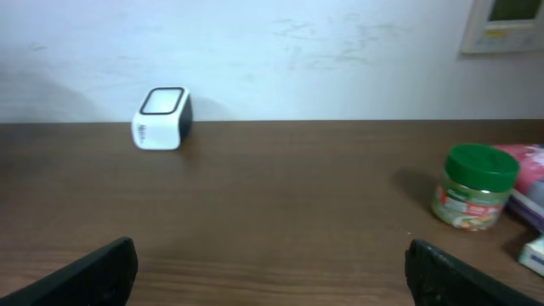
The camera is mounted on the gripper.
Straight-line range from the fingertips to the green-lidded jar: twenty-nine centimetres.
